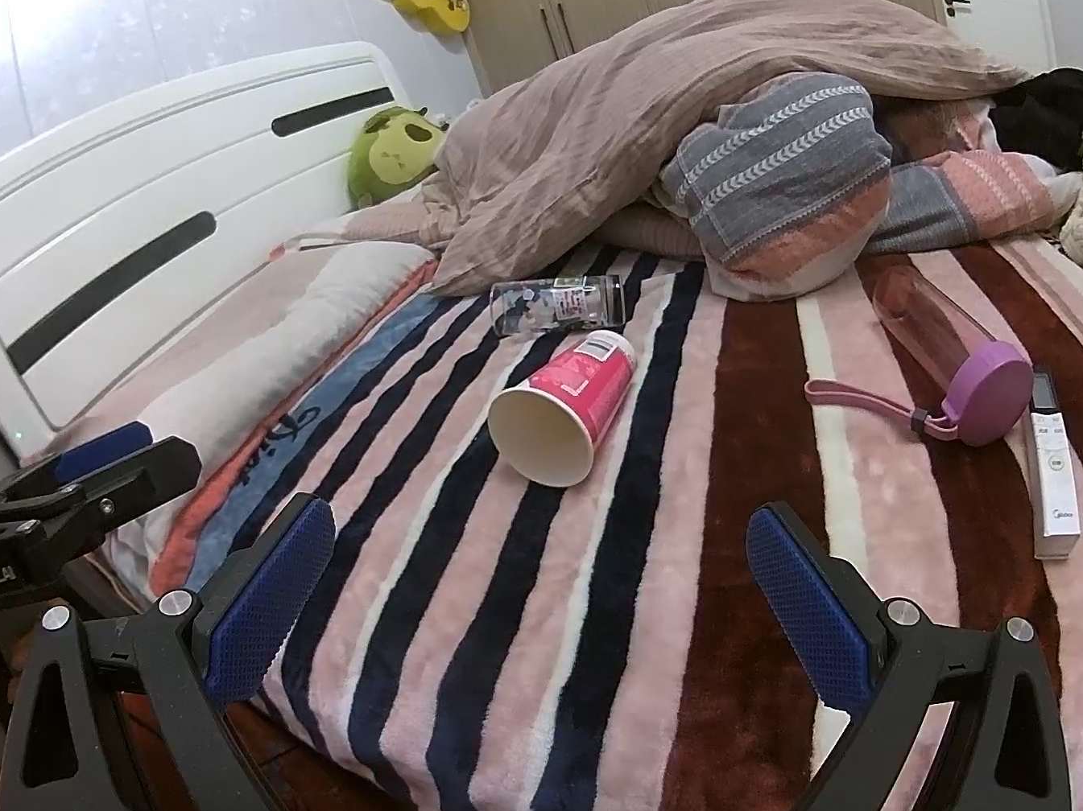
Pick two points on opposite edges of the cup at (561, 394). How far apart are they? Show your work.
Real span ≈ 6.9 cm
Edge pixels: (543, 366), (596, 447)
Span in pixels = √((596 - 543)² + (447 - 366)²) = 97 px
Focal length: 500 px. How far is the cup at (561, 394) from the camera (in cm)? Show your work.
Depth = focal length × real span / span in pixels = 500 × 6.9 / 97 = 35.6 cm
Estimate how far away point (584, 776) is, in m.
0.181
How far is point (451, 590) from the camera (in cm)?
30.4
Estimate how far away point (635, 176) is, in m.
0.592
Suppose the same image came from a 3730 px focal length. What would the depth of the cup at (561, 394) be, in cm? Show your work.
Depth = focal length × real span / span in pixels = 3730 × 6.9 / 97 = 265.3 cm
